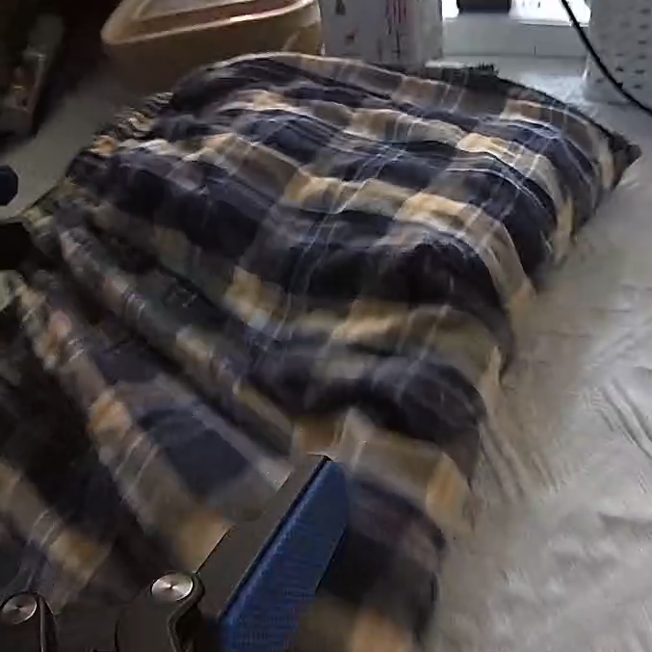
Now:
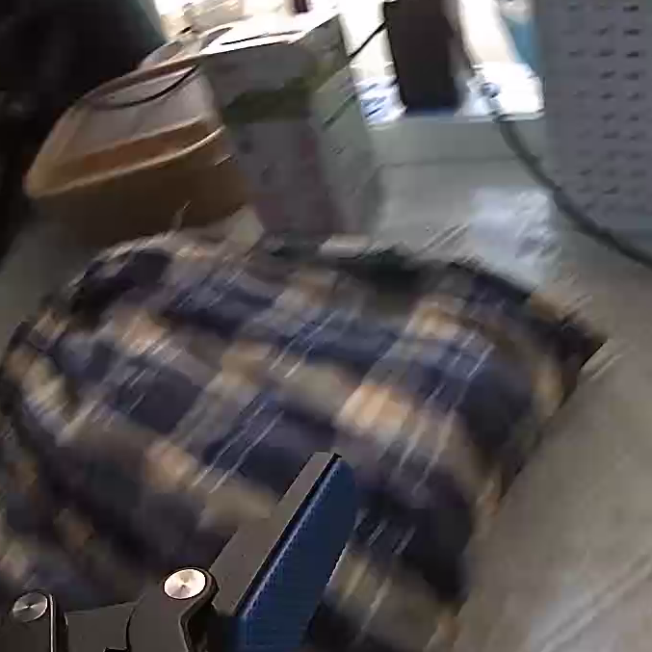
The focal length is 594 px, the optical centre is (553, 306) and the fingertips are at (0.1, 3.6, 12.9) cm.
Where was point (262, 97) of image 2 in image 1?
out of view
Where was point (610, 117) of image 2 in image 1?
[646, 12]
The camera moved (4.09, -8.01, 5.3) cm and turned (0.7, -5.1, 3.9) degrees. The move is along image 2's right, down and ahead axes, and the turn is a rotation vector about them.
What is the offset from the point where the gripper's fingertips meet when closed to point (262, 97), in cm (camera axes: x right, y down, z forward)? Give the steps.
In image 1: out of view, so can't triangulate
Depth by eye ≈ 23.1 cm
Right of the camera ≈ -13.0 cm
Down from the camera ≈ -9.3 cm
From the fingertips = (right, down, depth) - fingertips = (-13.0, -9.3, 23.1) - (0.1, 3.6, 12.9) = (-13.1, -12.9, 10.2) cm
Between the fingers? no
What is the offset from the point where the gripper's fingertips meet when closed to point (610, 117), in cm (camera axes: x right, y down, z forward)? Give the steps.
In image 1: (646, 12)
Lens distortion: too large to triangulate
Depth by eye ≈ 22.5 cm
Right of the camera ≈ 2.2 cm
Down from the camera ≈ -7.4 cm
From the fingertips = (right, down, depth) - fingertips = (2.2, -7.4, 22.5) - (0.1, 3.6, 12.9) = (2.1, -11.0, 9.6) cm
Between the fingers? no
